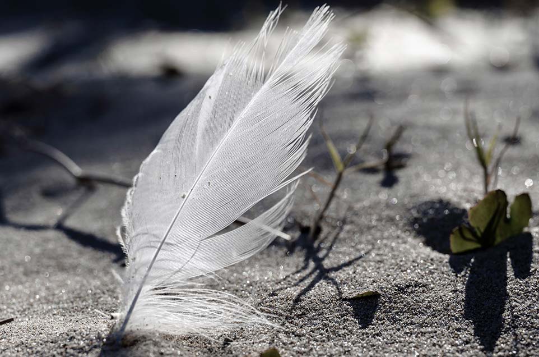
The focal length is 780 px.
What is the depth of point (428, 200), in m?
0.230
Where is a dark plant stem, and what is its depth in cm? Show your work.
Location: (65, 162)
Opposite edges: (8, 133), (129, 187)
Size in the image = √((129 - 8)² + (187 - 133)²) = 133 px
Physical size ≈ 5.0 cm
Depth = focal length · physical size / size in the image = 780 · 5.0 / 133 = 29.3 cm
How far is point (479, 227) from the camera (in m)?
0.199
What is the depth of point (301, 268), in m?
0.208
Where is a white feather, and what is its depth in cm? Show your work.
Location: (220, 181)
Opposite edges: (142, 329), (323, 6)
Size in the image = √((323 - 142)² + (329 - 6)²) = 370 px
Physical size ≈ 9.2 cm
Depth = focal length · physical size / size in the image = 780 · 9.2 / 370 = 19.4 cm
